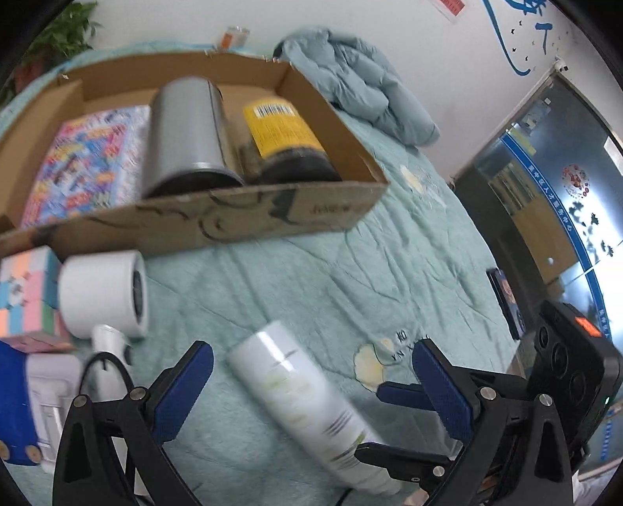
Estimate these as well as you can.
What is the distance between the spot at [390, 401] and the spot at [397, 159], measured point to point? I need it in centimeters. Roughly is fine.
48 cm.

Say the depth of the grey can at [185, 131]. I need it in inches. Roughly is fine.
6 in.

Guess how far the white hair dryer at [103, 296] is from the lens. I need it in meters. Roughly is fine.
0.10 m.

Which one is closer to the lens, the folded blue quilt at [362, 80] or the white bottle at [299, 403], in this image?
The white bottle.

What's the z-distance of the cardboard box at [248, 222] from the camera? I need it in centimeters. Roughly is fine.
19 cm.

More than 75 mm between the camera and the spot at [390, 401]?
Yes.

